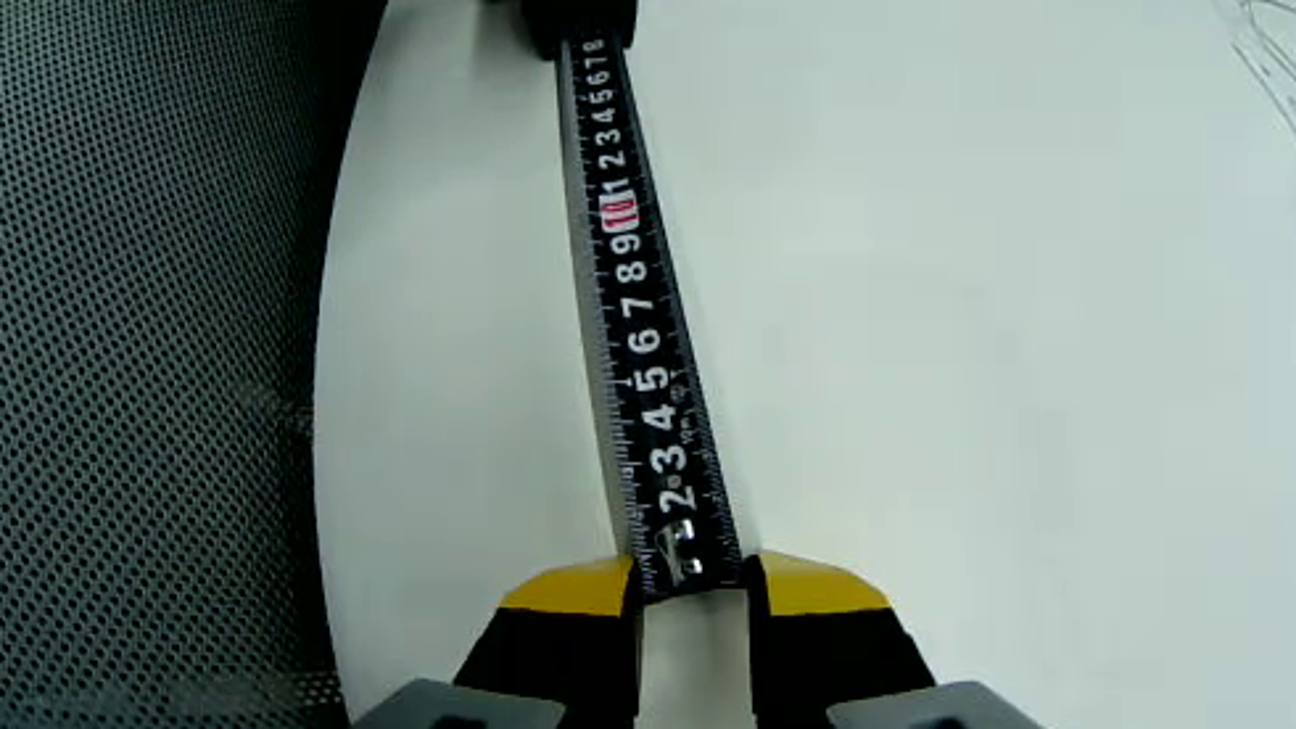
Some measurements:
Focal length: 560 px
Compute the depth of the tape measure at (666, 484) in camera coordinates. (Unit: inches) about 4.8 inches
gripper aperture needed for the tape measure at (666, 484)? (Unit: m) about 0.026 meters
